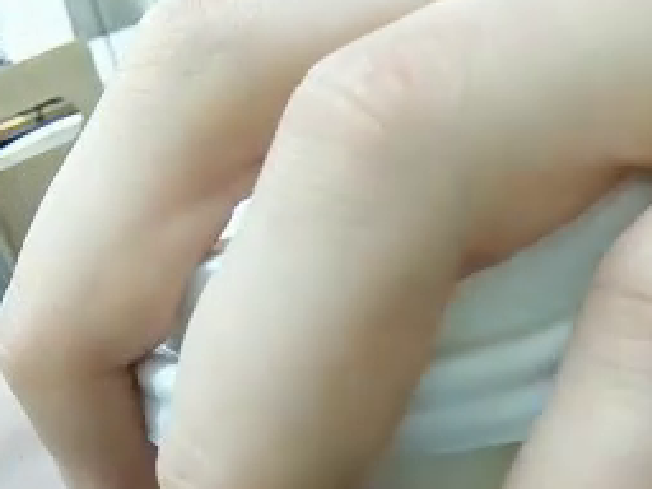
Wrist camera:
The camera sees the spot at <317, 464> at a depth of 84 millimetres.
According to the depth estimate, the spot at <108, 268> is 102 millimetres from the camera.
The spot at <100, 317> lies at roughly 103 millimetres from the camera.
